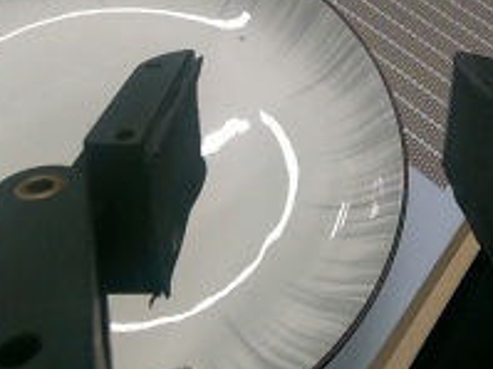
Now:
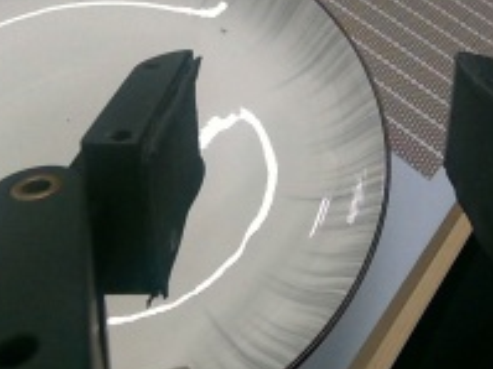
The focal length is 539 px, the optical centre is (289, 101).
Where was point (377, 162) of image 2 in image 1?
[394, 171]
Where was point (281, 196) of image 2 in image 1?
[299, 204]
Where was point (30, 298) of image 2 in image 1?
on the gripper
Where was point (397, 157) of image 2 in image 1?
[413, 167]
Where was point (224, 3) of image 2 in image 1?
[246, 14]
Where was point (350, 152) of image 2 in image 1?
[367, 160]
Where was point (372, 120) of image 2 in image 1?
[389, 130]
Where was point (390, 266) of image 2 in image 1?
[404, 275]
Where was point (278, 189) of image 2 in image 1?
[297, 196]
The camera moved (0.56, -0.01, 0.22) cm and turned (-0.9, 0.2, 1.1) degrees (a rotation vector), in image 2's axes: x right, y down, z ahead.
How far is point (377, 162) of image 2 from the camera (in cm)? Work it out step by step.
In image 1: (394, 171)
Lens distortion: small
Without the rotation = (394, 171) rotated by (0.9, -0.2, -1.1) degrees = (393, 160)
Parallax in x = 393 − 377 = 16 px
Pixels from centre = 393 − 289 = 104 px
Depth = (focal length × move right − pixels from centre × move ahead) ÷ parallax = (539 × 0.56 − 104 × 0.22) ÷ 16 = (301.84 − 22.88) ÷ 16 = 278.96 ÷ 16 = 17.4 cm
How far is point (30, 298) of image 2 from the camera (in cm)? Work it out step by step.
In image 1: it moves with the camera, so can't triangulate
Depth by eye ≈ 5.3 cm
